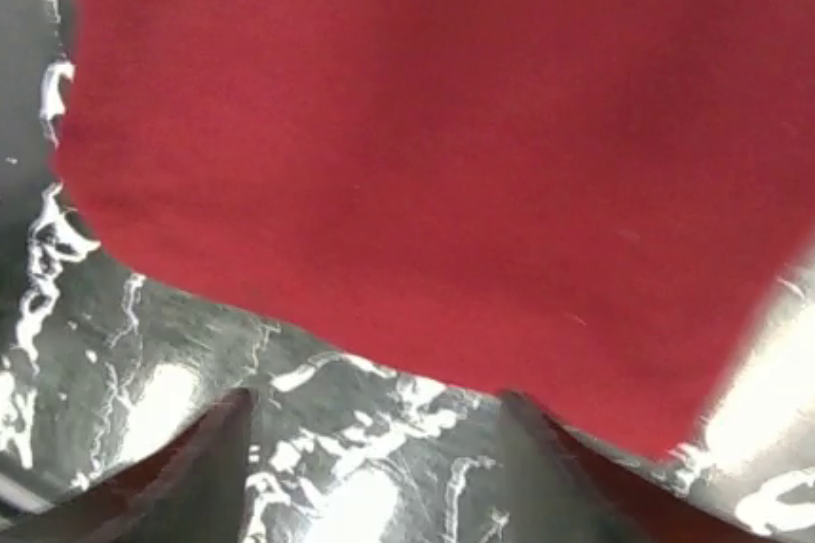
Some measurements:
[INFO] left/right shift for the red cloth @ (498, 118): 3.4 cm right
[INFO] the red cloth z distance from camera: 20.5 cm
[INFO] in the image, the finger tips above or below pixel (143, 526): above
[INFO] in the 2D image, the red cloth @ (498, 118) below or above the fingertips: above
